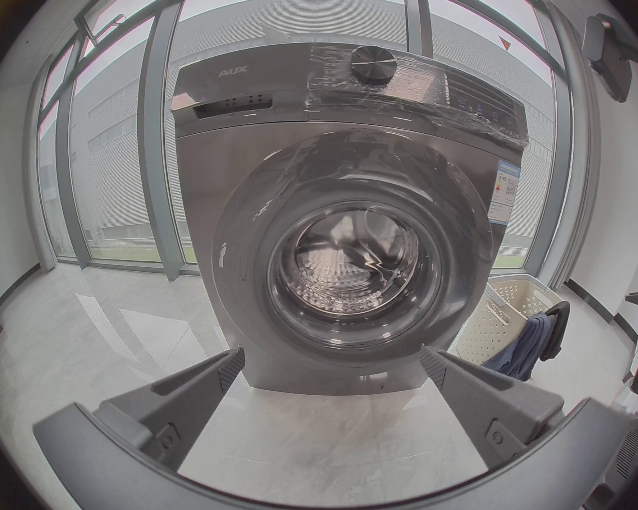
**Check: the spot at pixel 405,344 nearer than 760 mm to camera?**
Yes.

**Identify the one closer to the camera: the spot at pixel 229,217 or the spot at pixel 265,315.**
That's the spot at pixel 229,217.

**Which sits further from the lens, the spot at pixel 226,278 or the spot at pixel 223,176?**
That would be the spot at pixel 226,278.

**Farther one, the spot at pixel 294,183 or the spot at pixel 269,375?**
It would be the spot at pixel 269,375.

